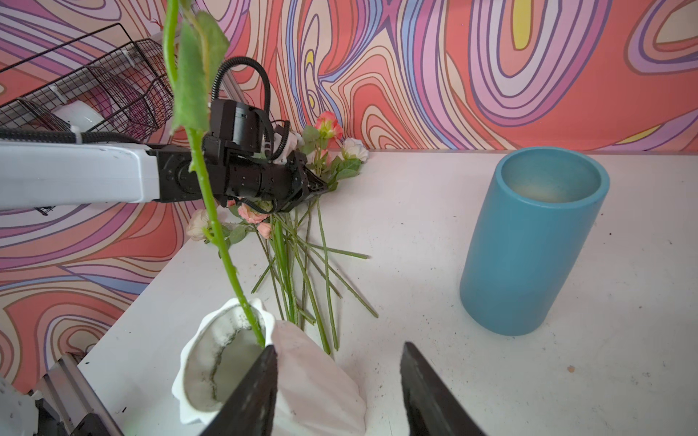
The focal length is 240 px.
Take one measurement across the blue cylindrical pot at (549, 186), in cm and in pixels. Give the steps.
Real span ≈ 21.8 cm
Opposite edges: (486, 327), (565, 149)
Apparent span = √((565 − 486)² + (327 − 149)²) = 195 px
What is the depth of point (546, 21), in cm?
40.3
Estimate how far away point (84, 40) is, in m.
0.49
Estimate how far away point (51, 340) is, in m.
0.51
